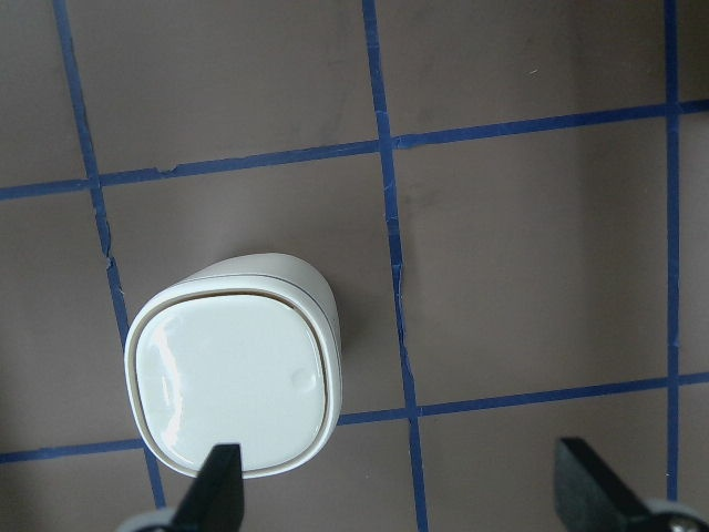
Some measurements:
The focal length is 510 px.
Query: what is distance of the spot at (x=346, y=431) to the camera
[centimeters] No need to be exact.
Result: Maybe 47 cm.
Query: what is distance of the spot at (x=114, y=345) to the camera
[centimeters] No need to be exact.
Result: Maybe 45 cm.
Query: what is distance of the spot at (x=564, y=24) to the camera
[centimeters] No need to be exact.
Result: Maybe 40 cm.
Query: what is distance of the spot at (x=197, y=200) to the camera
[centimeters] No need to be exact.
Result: Maybe 43 cm.
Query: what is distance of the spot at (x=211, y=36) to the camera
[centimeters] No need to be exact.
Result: Maybe 40 cm.
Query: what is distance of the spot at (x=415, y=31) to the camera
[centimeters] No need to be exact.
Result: Maybe 40 cm.
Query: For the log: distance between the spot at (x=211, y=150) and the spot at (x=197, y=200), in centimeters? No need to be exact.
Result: approx 4 cm
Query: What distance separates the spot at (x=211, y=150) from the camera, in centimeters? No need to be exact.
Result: Roughly 42 cm.
